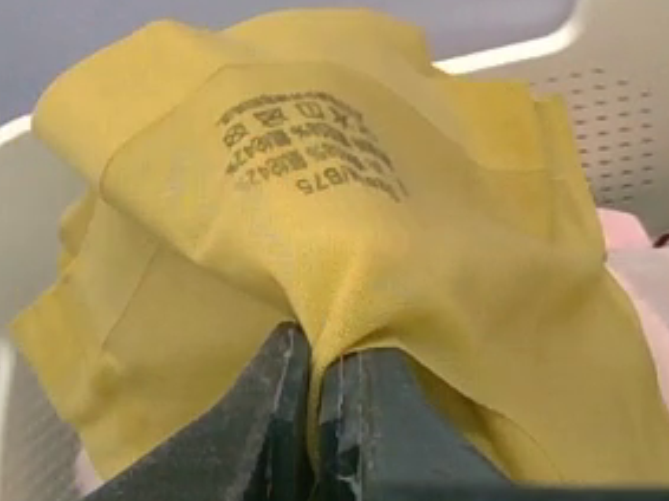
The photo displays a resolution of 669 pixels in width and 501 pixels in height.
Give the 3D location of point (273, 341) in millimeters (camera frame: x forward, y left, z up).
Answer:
(132, 8, -12)

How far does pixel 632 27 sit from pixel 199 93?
1.030ft

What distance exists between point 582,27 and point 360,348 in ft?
1.094

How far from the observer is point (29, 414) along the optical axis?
17.14 inches

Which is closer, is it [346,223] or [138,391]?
[346,223]

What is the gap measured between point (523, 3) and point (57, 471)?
28.2 cm

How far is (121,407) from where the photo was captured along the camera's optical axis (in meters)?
0.202

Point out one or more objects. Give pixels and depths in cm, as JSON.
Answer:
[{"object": "bra", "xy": [322, 192], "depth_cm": 14.2}]

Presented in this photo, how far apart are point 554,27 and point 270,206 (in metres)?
0.339

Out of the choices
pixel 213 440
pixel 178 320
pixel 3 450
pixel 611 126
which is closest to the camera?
pixel 213 440

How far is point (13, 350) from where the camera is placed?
1.418 feet

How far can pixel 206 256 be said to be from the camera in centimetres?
14.9

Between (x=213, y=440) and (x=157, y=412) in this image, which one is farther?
(x=157, y=412)

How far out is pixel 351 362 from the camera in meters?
0.125

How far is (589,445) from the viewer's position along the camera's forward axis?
15.3cm

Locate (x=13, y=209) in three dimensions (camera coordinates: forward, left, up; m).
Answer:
(0.437, 0.135, 0.018)

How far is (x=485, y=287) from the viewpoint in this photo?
14.9cm

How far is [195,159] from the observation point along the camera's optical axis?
0.152 metres
